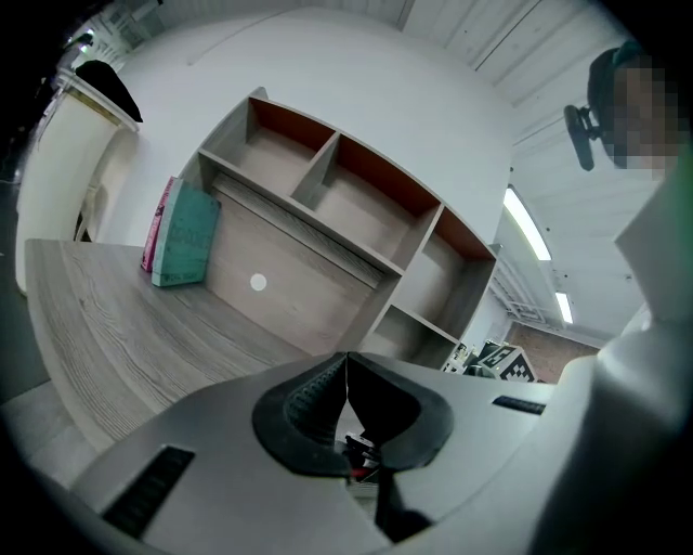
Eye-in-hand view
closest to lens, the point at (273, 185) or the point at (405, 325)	The point at (273, 185)
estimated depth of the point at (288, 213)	424 mm
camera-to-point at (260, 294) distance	442 mm
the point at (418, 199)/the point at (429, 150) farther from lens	The point at (429, 150)
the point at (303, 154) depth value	429 mm
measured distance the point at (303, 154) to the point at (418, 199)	369 mm
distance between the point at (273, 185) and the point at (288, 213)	106 mm
